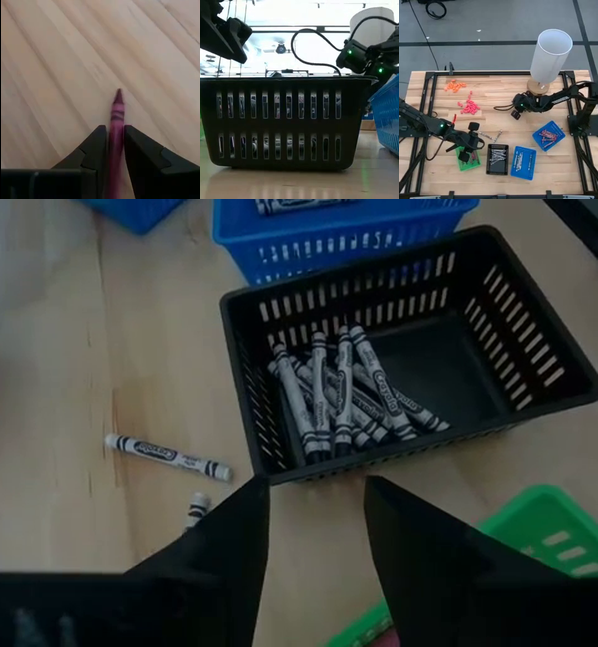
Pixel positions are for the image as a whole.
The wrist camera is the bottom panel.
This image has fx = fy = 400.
The black tray at [419, 348] sits two hundred fifty-five millimetres from the camera.
Of the two, the surface at [546, 414] and the surface at [203, 424], the farther is the surface at [203, 424].
The estimated distance from the surface at [138, 482] to the surface at [178, 552] is one hundred eighty-nine millimetres.
